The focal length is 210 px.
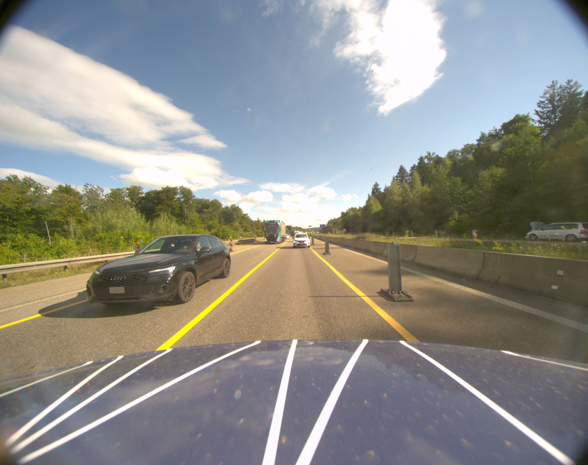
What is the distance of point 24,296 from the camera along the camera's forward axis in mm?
6455

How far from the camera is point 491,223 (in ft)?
95.9

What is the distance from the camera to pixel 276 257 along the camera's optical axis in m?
14.9

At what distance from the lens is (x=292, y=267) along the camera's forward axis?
1011cm

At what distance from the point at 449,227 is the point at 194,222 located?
78595mm

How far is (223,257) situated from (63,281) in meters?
6.98

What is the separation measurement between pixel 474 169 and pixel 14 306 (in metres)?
86.1

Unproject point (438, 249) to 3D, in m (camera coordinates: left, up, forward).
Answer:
(-5.94, -0.70, 8.51)

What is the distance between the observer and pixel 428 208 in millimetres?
44527

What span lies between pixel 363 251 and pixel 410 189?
138ft

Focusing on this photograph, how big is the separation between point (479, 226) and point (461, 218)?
3304 mm

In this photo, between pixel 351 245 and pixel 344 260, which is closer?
pixel 344 260

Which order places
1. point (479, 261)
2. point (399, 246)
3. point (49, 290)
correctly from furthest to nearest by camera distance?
1. point (399, 246)
2. point (49, 290)
3. point (479, 261)

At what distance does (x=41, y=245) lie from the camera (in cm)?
1833

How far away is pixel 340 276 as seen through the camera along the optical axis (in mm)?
7900

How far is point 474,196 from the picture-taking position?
33108 millimetres

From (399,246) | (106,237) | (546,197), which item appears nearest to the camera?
(399,246)

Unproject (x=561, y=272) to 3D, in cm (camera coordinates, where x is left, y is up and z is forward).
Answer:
(-560, -83, 430)

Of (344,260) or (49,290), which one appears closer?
(49,290)

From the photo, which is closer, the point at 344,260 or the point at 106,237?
the point at 344,260

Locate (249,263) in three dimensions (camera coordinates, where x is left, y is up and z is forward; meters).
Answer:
(2.69, -1.85, 12.63)

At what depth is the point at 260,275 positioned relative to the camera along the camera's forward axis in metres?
8.49

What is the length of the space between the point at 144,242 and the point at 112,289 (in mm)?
27966
